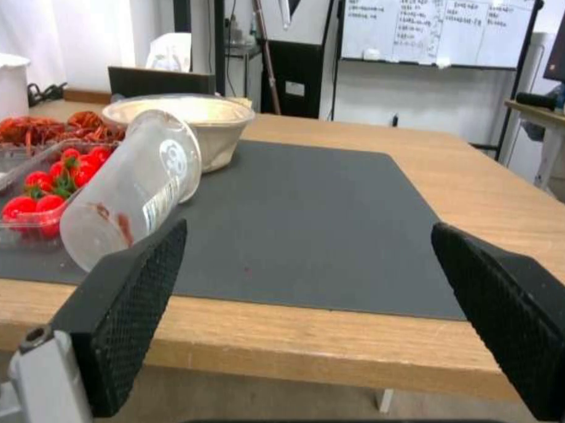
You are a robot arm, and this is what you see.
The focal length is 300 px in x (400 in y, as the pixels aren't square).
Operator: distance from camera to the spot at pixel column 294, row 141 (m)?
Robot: 0.627
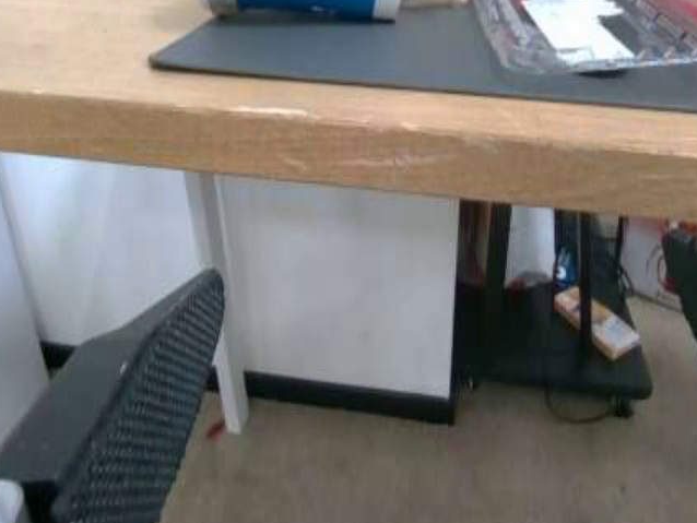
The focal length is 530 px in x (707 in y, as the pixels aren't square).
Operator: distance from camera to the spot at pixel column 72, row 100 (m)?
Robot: 0.231
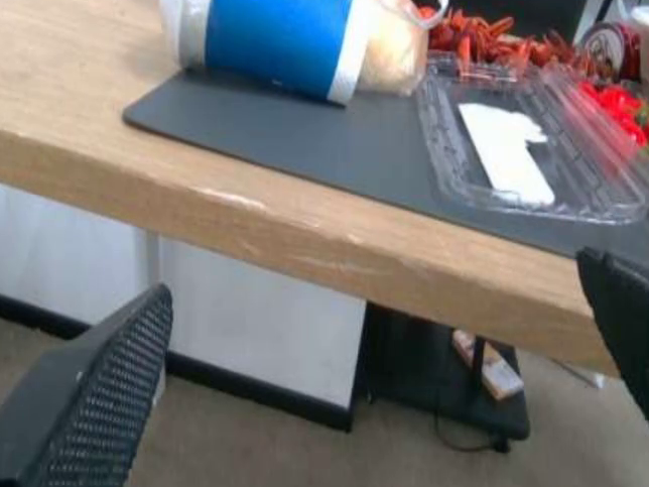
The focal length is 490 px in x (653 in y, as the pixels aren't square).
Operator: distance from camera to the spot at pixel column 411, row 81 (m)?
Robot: 0.352
